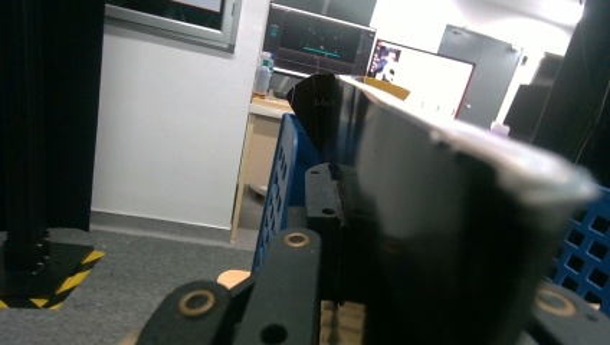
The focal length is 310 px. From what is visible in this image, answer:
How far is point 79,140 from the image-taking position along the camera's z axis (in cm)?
111.1

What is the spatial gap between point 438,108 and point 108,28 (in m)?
1.721

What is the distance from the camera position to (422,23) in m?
4.313

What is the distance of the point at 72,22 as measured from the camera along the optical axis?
991 mm

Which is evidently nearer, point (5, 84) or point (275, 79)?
point (5, 84)

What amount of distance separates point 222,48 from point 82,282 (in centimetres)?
104.0

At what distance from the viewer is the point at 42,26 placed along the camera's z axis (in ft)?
3.223

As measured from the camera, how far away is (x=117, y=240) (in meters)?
1.401

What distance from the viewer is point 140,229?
4.858 ft

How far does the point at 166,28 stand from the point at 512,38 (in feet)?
16.804

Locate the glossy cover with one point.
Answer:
(461,237)

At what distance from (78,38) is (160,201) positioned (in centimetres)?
73.8

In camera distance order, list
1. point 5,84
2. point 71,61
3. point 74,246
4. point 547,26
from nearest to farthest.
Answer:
1. point 5,84
2. point 71,61
3. point 74,246
4. point 547,26

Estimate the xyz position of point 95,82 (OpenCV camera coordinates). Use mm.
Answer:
(-718, -307, 1056)

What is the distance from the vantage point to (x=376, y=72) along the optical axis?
1.795m

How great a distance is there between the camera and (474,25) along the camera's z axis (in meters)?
4.435

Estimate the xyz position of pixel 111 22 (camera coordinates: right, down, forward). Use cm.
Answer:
(-75.4, -58.3, 119.8)
